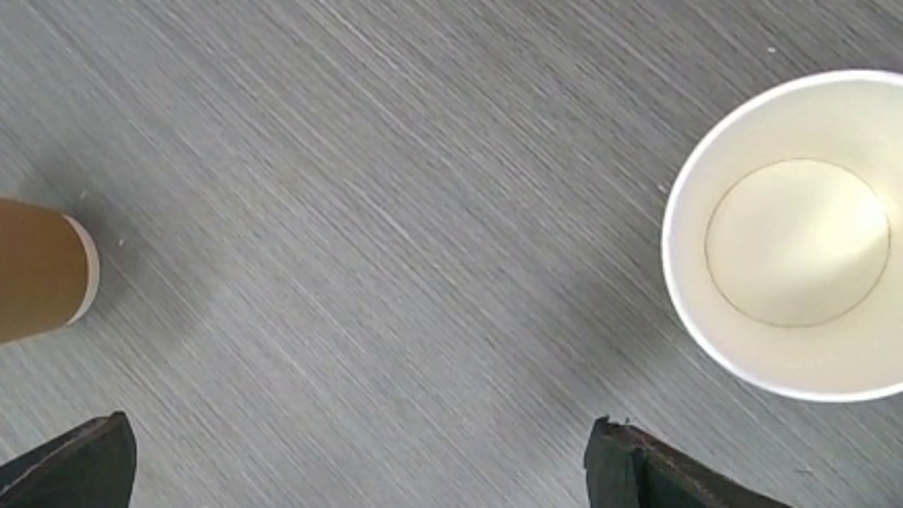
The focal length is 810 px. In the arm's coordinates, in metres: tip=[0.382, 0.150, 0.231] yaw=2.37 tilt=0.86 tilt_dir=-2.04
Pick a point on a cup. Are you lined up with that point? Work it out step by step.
Cup: at (850, 218)
Spot straight below the gripper: (535, 356)
Gap right in the image ≈ 0.115 m
Gap up in the image ≈ 0.055 m
Image right, in the arm's axes = (cos(yaw), sin(yaw)) = (cos(2.37), sin(2.37)) = (-0.717, 0.697)
Image up, in the arm's axes = (-sin(yaw), cos(yaw)) = (-0.697, -0.717)
Move = gap right × image right + gap up × image up = 0.115 × (-0.717, 0.697) + 0.055 × (-0.697, -0.717) = (-0.121, 0.041) m
Goal = tip + move = (0.382, 0.150) + (-0.121, 0.041) = (0.261, 0.191) m
Distance to move = √((-0.121)² + 0.041²) = 0.128 m
Lined up (within 0.02 m)? 0.128 ≥ 0.02, so no
